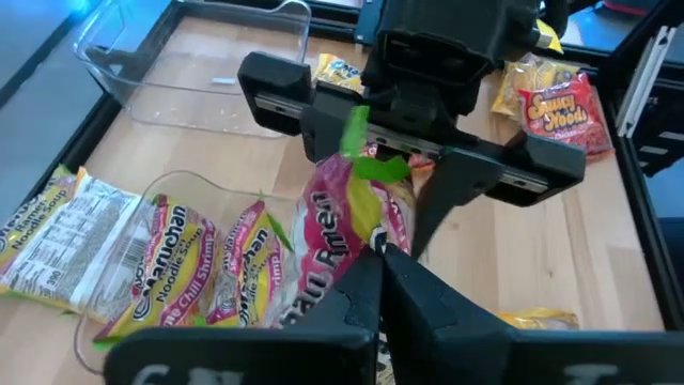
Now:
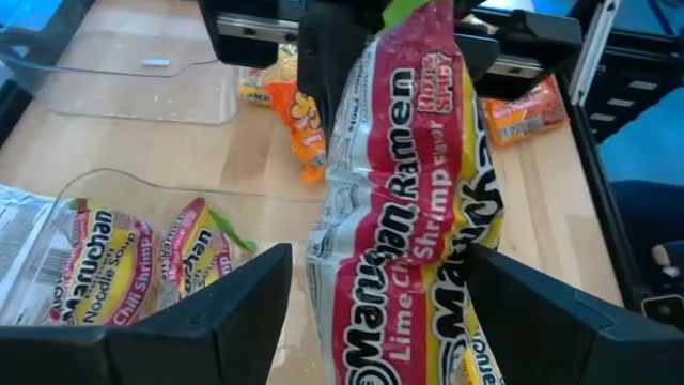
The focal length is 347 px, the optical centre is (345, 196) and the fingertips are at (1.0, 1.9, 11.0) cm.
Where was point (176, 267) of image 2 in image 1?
[237, 260]
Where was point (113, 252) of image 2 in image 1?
[184, 243]
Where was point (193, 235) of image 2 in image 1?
[253, 234]
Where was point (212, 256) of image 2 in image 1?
[266, 254]
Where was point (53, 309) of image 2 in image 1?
[134, 286]
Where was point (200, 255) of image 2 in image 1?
[257, 251]
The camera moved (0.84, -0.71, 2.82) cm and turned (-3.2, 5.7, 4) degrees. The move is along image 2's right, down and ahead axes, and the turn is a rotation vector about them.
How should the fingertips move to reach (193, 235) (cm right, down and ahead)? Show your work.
Same point in image 1: (253, 234)
Lens distortion: small
Corrected for the turn = (253, 234) rotated by (3.2, -5.7, -4) degrees = (218, 223)
Shift in x = 218 − 193 = 25 px
Pixels from centre = 218 − 345 = -127 px
Depth = (focal length × move right − pixels from centre × move ahead) / shift = (347 × 0.84 − (-127) × 2.82) / 25 = (291.48 − (-358.14)) / 25 = 649.62 / 25 = 26.0 cm
Right of the camera = (x − centre x) × depth / focal length = (193 − 345) × 26.0 / 347 = -11.4 cm
Down from the camera = (y − centre y) × depth / focal length = (235 − 196) × 26.0 / 347 = 2.9 cm
Offset = (right, down, depth) − fingertips = (-11.4, 2.9, 26.0) − (1.0, 1.9, 11.0) = (-12.4, 1.0, 15.0) cm
Is that point where the fingertips would close? no
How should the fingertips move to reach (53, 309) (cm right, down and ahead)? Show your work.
Same point in image 1: (134, 286)
Lens distortion: small
Corrected for the turn = (134, 286) rotated by (3.2, -5.7, -4) degrees = (94, 287)
Shift in x = 94 − 53 = 41 px
Pixels from centre = 94 − 345 = -251 px
Depth = (focal length × move right − pixels from centre × move ahead) / shift = (347 × 0.84 − (-251) × 2.82) / 41 = (291.48 − (-707.82)) / 41 = 999.3 / 41 = 24.4 cm
Right of the camera ≈ -20.8 cm
Down from the camera ≈ 8.1 cm
Offset = (right, down, depth) − fingertips = (-20.8, 8.1, 24.4) − (1.0, 1.9, 11.0) = (-21.8, 6.2, 13.4) cm
Is that point where the fingertips would close? no
